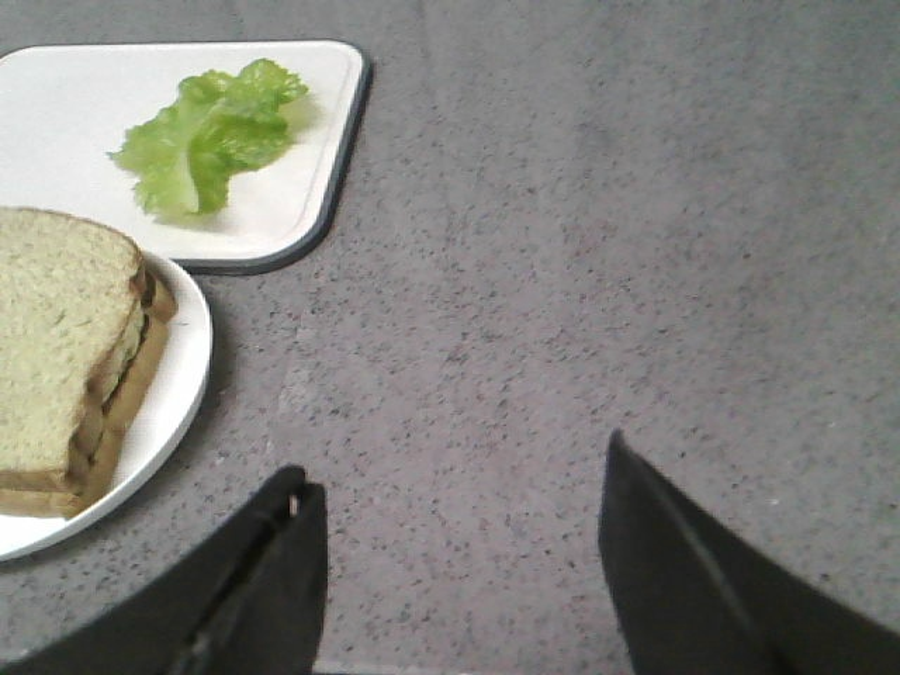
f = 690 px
the lettuce at (227, 127) up/down offset (gripper frame):
Up 3.1 cm.
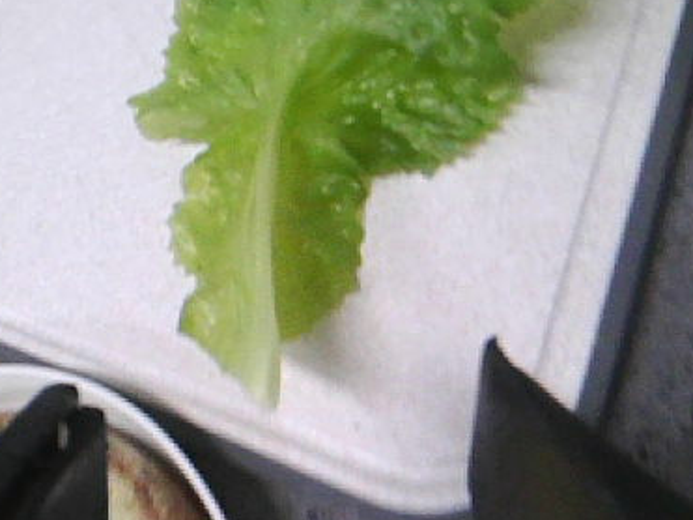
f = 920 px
the lettuce at (339, 58) up/down offset (gripper frame):
Up 1.9 cm.
